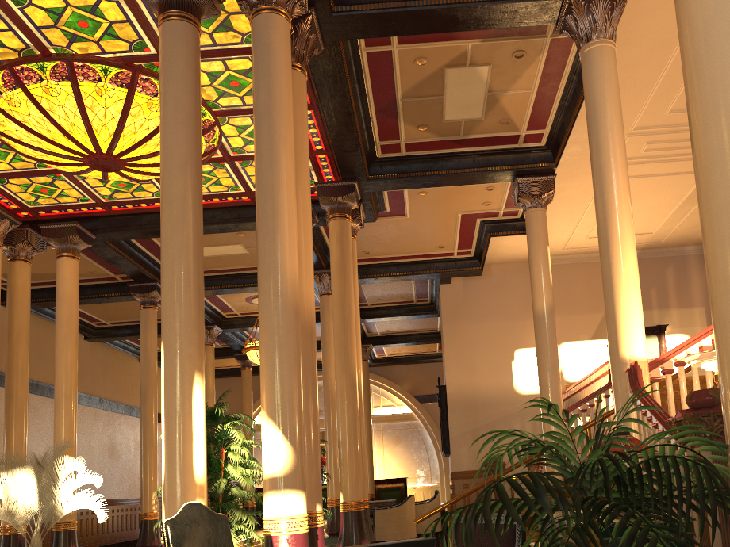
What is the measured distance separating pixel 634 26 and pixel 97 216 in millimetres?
9146

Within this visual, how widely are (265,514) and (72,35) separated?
5.82 metres

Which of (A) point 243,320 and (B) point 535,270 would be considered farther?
(A) point 243,320

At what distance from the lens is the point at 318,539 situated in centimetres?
610

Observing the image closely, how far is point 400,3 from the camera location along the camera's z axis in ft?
24.8

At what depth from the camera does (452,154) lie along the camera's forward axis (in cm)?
1116

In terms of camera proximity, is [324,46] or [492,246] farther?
[492,246]

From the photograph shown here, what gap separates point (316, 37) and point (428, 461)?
833 inches

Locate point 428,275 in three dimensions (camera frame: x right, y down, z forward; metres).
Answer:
(1.48, 0.05, 16.18)

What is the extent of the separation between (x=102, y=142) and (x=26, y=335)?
453 cm

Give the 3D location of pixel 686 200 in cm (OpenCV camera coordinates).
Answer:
(637, -147, 1366)

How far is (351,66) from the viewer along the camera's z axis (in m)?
8.87

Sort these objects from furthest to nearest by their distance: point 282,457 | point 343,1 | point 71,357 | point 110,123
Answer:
point 71,357 → point 110,123 → point 343,1 → point 282,457

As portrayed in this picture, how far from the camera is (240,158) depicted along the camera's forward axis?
36.2 ft

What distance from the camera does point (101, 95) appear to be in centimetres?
886

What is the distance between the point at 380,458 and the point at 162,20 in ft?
72.4

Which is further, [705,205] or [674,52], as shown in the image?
[674,52]

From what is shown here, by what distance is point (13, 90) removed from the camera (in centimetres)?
885

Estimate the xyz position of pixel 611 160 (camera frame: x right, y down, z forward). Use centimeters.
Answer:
(240, -110, 686)

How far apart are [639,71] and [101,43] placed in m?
6.63

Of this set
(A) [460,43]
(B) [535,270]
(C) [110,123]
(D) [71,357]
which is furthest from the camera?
(D) [71,357]

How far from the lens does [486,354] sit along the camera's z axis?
16.3 metres

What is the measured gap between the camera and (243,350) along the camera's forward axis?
1788 centimetres
